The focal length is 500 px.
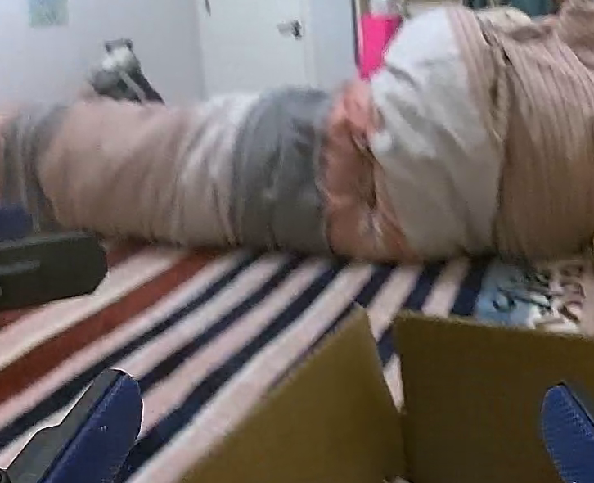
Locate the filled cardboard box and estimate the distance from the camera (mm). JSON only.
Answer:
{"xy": [510, 417], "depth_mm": 229}

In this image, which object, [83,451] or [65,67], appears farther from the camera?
[65,67]

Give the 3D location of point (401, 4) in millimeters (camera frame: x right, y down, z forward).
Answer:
(586, -1377, 2654)

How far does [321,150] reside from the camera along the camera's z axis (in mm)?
713

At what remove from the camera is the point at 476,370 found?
0.232 m

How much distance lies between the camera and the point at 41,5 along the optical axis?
2.362 m

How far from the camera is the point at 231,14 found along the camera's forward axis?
3.363 meters

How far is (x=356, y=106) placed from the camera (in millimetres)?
709

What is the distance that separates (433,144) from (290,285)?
0.273 meters

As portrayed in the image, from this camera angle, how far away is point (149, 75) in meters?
3.159

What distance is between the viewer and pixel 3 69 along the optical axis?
2.246 meters

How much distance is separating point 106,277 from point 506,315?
586 millimetres

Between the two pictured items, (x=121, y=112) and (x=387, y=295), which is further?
(x=121, y=112)

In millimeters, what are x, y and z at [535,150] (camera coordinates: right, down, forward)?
(293, -113, 566)

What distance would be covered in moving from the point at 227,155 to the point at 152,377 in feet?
1.220

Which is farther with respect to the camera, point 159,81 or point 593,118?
point 159,81

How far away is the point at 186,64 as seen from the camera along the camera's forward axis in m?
3.447

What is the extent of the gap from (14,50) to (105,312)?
235.5 cm
